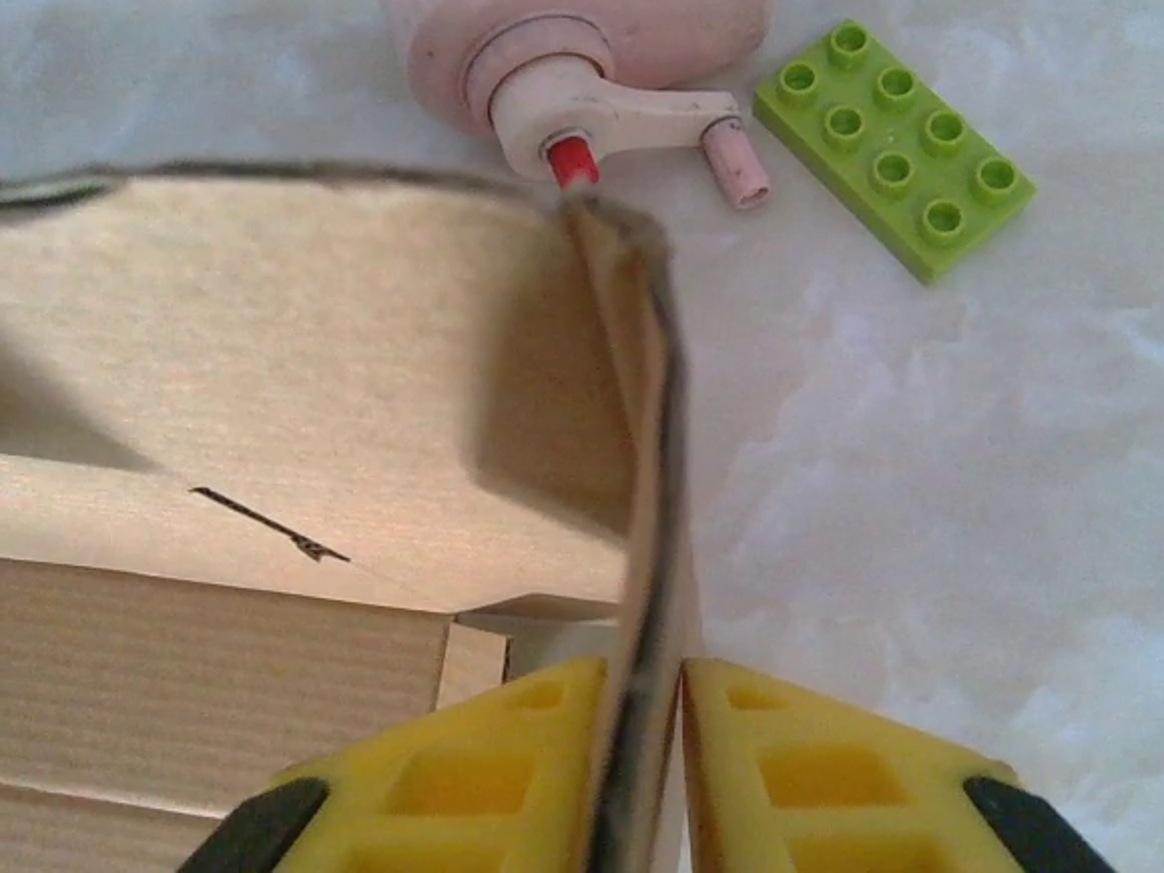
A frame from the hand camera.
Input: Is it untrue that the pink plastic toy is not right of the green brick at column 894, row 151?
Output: no
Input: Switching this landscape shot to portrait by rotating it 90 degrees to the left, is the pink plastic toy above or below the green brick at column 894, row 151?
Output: below
